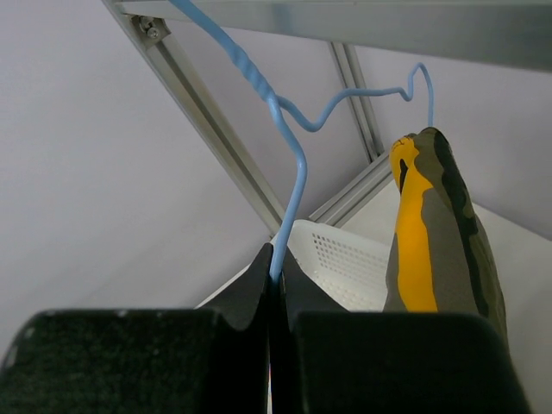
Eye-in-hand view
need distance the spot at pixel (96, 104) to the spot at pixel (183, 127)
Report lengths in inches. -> Around 4.8 inches, point to point.
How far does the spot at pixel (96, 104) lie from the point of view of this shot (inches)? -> I'd say 17.6 inches.
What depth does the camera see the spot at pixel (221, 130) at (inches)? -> Approximately 17.9 inches.
